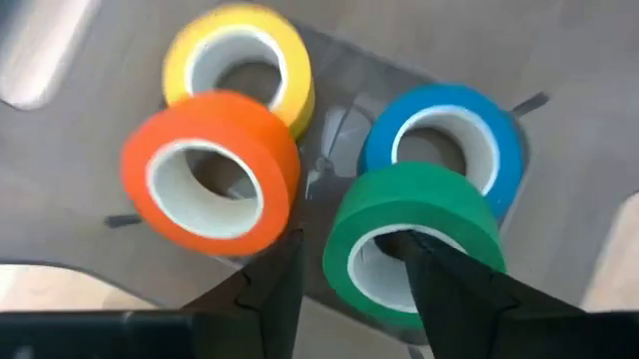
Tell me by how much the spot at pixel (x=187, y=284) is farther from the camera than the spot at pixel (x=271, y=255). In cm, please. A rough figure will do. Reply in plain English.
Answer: The front-to-back separation from the spot at pixel (x=271, y=255) back to the spot at pixel (x=187, y=284) is 7 cm.
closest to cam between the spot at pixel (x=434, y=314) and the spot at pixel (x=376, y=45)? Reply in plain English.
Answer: Of the spot at pixel (x=434, y=314) and the spot at pixel (x=376, y=45), the lower depth value goes to the spot at pixel (x=434, y=314).
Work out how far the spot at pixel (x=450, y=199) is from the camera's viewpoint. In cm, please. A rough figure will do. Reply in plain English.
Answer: Along the camera's viewing axis, the spot at pixel (x=450, y=199) is 10 cm out.
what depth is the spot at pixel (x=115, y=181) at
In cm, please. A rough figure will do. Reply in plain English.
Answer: As far as I can tell, the spot at pixel (x=115, y=181) is 16 cm from the camera.
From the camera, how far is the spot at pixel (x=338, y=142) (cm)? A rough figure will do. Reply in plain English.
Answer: The distance between the lens and the spot at pixel (x=338, y=142) is 15 cm.
